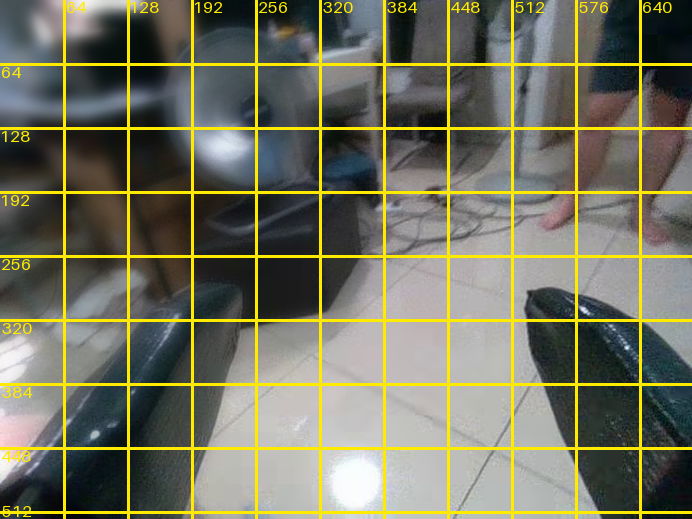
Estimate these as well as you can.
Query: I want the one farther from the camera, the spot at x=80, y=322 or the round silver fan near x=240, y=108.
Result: The spot at x=80, y=322.
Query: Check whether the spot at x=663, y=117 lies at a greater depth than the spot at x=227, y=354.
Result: Yes.
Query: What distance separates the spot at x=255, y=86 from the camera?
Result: 46.7 inches.
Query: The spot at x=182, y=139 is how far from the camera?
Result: 43.8 inches.
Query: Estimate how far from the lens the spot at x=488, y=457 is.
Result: 35.8 inches.
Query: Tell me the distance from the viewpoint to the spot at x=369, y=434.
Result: 38.4 inches.
